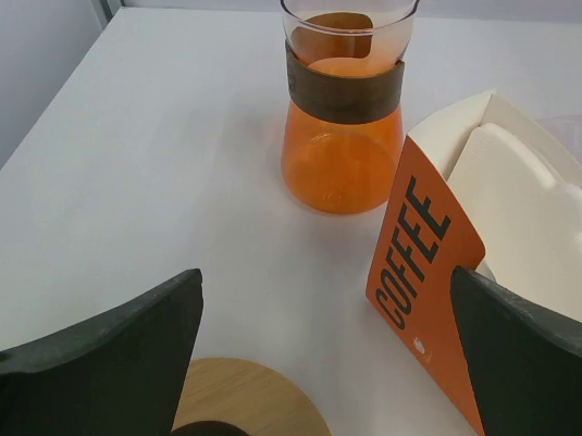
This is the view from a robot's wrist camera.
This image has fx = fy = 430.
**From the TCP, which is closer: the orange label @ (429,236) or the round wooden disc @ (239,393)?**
orange label

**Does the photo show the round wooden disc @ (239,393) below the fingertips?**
yes

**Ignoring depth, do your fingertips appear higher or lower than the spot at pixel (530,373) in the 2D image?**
higher

